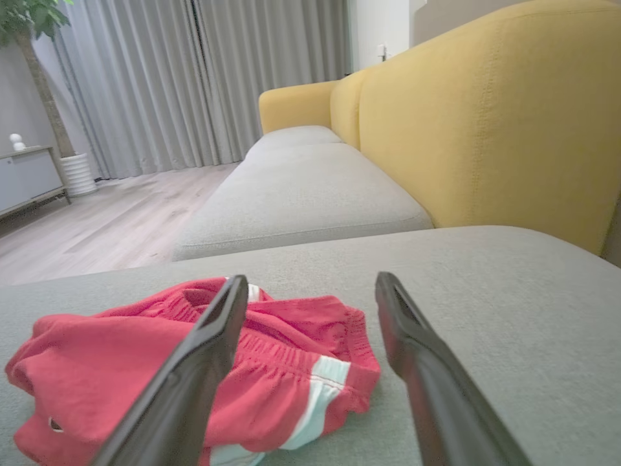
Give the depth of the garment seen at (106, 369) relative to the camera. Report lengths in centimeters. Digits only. 17.8
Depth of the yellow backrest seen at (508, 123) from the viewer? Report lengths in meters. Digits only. 0.531
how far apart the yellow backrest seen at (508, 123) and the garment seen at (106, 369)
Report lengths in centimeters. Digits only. 62.1
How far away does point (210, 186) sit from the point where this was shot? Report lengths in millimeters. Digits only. 2666
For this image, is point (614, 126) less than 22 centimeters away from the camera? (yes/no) No
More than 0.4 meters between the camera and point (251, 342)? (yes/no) No
